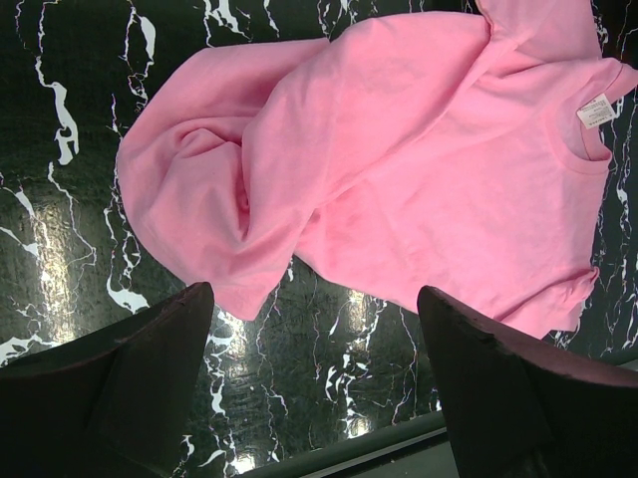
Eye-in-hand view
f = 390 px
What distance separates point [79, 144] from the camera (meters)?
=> 0.259 meters
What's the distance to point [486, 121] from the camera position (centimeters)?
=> 37.6 centimeters
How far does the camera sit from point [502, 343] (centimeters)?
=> 8.8 centimeters
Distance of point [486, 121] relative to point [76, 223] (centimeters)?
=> 36.4 centimeters
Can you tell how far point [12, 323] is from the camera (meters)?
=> 0.259 meters
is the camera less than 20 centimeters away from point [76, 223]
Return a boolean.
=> false
